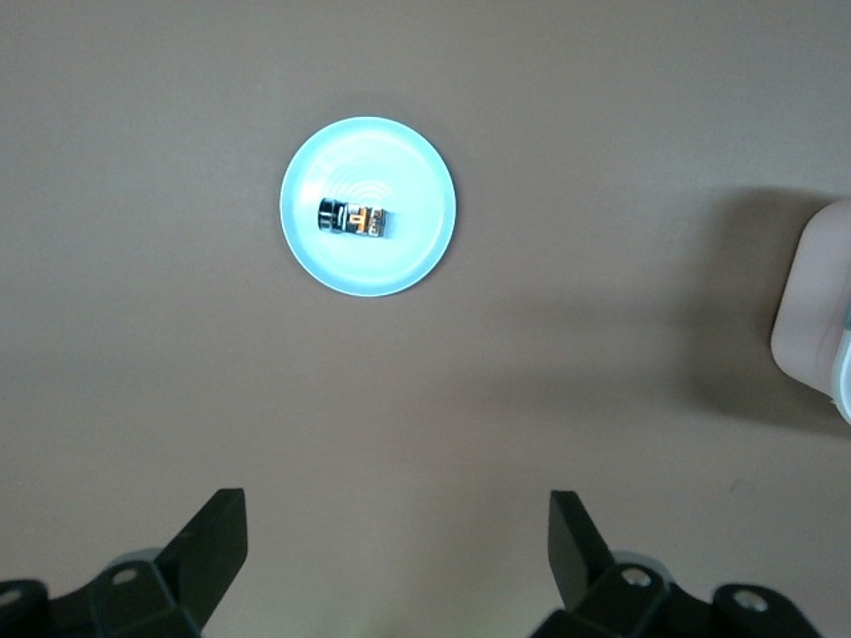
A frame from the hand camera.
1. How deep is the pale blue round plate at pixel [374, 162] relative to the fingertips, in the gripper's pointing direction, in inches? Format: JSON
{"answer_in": 15.7}
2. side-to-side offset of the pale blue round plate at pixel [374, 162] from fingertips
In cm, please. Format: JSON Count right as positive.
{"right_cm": -4.9}
